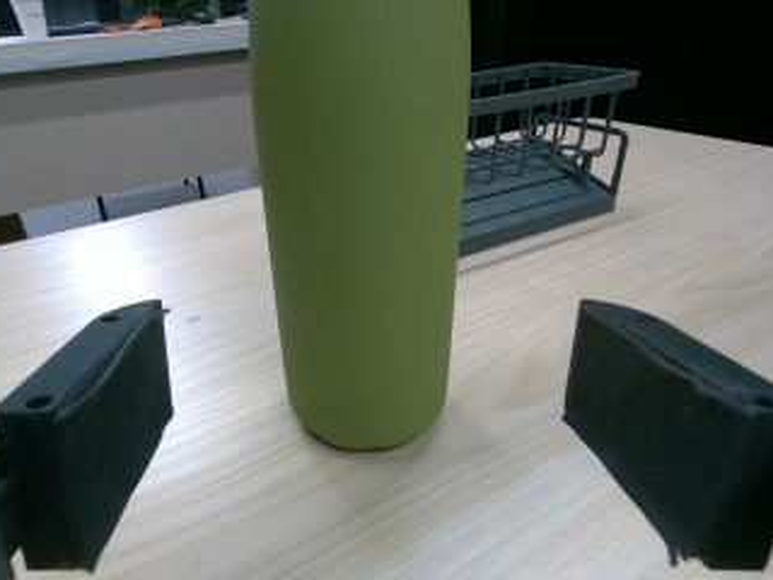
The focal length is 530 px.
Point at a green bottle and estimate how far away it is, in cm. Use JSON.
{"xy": [358, 61], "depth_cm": 14.3}
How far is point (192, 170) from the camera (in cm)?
161.2
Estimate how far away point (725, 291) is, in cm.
31.7
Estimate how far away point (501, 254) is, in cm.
37.6
